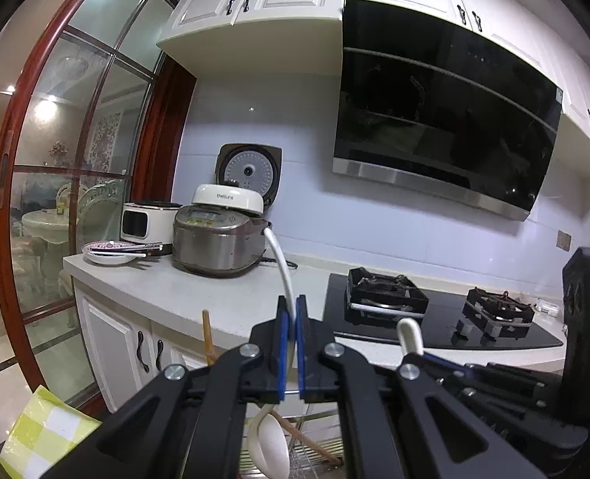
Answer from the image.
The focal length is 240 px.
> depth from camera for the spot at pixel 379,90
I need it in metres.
Somewhere near 0.61 m.
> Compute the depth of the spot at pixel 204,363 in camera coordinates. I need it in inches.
Looks like 17 in.
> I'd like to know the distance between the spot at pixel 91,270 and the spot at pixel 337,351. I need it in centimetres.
Best guess: 69 cm.
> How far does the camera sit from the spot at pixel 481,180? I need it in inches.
Looks like 26 in.
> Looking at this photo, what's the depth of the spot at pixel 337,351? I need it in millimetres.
Estimated at 78 mm.
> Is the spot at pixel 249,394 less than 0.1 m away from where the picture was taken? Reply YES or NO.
YES
